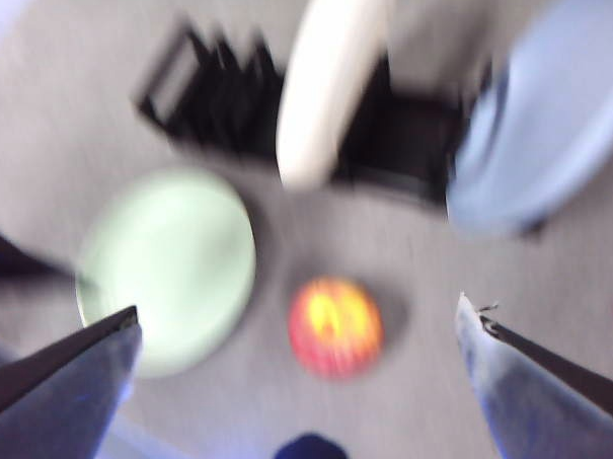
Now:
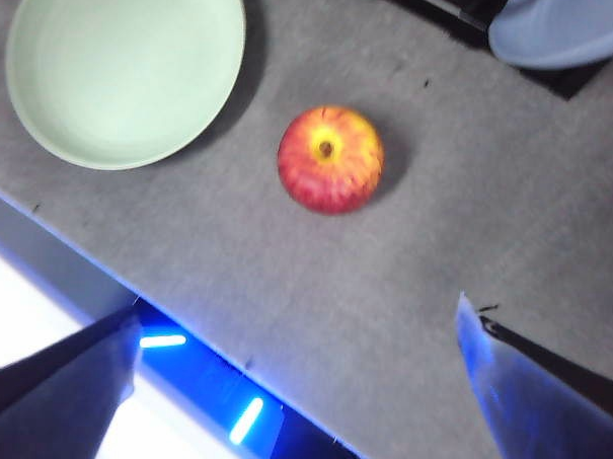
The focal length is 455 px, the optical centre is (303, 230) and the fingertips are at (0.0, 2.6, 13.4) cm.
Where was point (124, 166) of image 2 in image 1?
[178, 369]
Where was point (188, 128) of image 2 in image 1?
[222, 324]
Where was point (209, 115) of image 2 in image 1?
[237, 309]
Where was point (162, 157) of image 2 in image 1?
[204, 354]
